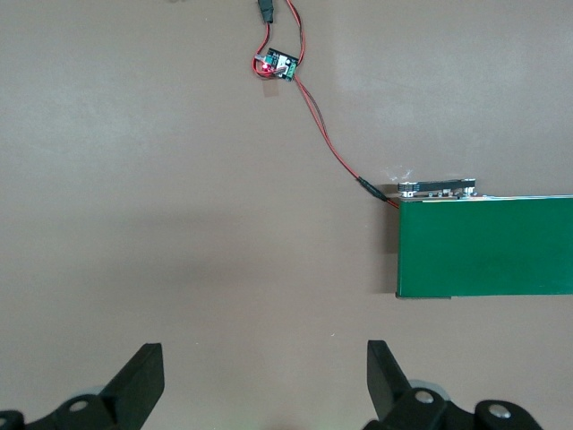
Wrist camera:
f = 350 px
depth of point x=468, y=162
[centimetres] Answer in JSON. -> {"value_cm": 55.4}
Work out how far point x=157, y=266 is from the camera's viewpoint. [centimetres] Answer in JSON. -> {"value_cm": 61.3}
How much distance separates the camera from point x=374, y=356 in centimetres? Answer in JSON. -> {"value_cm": 13.7}
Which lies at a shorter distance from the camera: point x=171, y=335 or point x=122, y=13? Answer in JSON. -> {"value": "point x=122, y=13"}
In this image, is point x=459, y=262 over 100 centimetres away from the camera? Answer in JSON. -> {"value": false}
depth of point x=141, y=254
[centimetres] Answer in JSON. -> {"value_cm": 61.1}
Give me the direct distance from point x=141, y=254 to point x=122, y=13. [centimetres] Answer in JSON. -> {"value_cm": 38.9}
